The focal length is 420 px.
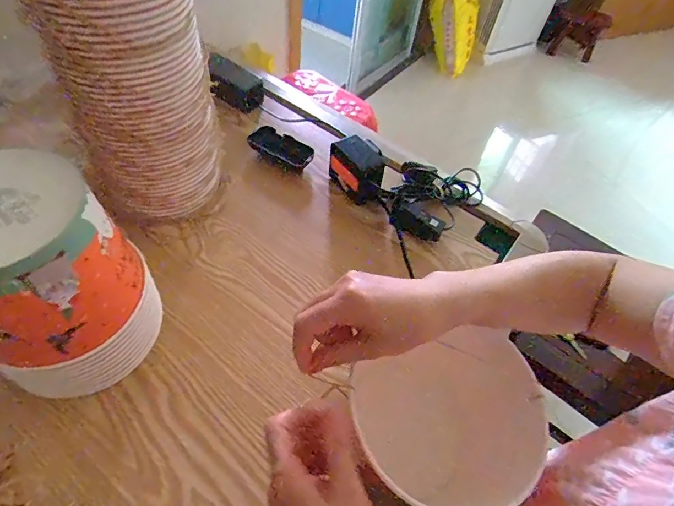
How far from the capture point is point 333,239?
1.948 ft

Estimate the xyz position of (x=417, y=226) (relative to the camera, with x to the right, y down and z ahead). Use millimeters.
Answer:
(114, -38, 594)

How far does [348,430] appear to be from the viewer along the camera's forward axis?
0.997 ft

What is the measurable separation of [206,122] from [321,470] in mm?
436

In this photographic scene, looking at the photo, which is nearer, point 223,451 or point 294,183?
point 223,451

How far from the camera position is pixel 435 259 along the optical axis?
58.9 cm

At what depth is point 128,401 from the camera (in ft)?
1.43

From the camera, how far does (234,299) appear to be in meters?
0.52

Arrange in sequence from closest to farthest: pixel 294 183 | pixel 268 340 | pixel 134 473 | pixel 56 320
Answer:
pixel 56 320 → pixel 134 473 → pixel 268 340 → pixel 294 183

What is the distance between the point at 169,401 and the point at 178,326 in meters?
0.09

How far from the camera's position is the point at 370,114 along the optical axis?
1029 millimetres

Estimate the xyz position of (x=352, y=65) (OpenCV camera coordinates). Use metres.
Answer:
(0.086, -1.021, 2.235)

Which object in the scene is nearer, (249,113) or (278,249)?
(278,249)

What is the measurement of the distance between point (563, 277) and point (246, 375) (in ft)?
1.10

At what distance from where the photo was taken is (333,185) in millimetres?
642

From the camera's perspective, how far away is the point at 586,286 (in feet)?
1.23

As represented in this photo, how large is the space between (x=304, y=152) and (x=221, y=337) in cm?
32.0

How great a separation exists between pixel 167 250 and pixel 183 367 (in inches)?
6.53

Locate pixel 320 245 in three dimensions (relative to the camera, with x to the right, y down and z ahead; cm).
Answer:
(-2.2, -1.2, 58.5)

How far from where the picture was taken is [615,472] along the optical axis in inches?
11.88

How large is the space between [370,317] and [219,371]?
0.771ft

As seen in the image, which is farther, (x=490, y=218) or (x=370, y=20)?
(x=370, y=20)

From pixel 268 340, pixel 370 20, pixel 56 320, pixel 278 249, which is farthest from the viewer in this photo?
pixel 370 20
